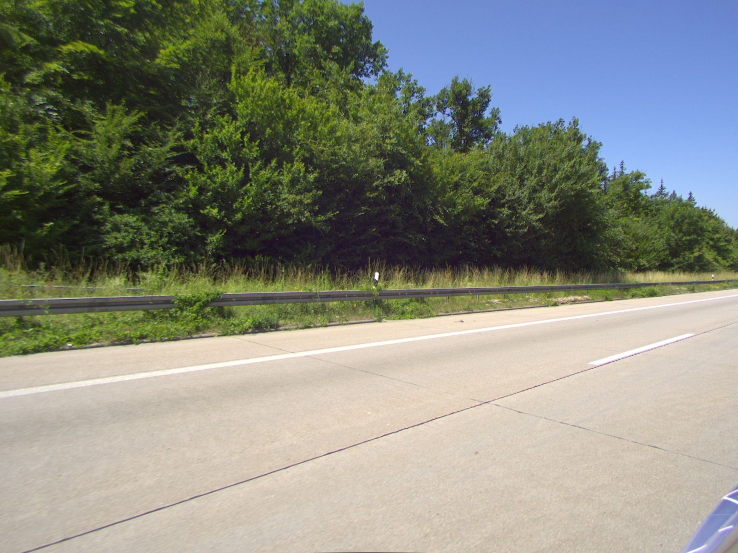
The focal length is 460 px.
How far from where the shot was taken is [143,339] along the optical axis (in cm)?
935

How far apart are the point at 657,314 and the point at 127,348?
16.7 m

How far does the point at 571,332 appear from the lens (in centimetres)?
1126

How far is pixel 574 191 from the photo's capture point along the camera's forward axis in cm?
2728

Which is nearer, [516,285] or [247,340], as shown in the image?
[247,340]

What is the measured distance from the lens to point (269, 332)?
10.9 metres

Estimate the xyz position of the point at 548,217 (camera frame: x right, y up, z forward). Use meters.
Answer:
(10.53, 3.35, 26.82)

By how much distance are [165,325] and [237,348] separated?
7.64 ft

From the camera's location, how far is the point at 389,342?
30.8ft

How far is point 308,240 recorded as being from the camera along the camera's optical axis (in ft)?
59.5

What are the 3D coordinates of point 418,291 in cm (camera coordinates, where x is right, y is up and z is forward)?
(173, -50, 1616)

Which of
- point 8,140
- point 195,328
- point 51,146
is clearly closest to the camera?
point 195,328

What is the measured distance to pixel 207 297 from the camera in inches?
431

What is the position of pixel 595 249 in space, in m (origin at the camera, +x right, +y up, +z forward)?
(16.16, 1.86, 32.63)

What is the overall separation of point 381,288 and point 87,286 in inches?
376

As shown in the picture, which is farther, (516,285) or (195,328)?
(516,285)

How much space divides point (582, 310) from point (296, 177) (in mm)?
12073

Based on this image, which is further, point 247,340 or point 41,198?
point 41,198

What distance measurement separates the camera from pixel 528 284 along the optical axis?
2383 centimetres

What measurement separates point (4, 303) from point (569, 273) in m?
30.6

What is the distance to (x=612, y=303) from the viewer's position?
2191cm

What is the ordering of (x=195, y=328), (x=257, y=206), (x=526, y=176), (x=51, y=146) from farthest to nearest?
(x=526, y=176)
(x=257, y=206)
(x=51, y=146)
(x=195, y=328)

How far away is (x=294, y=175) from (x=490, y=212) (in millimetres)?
12784
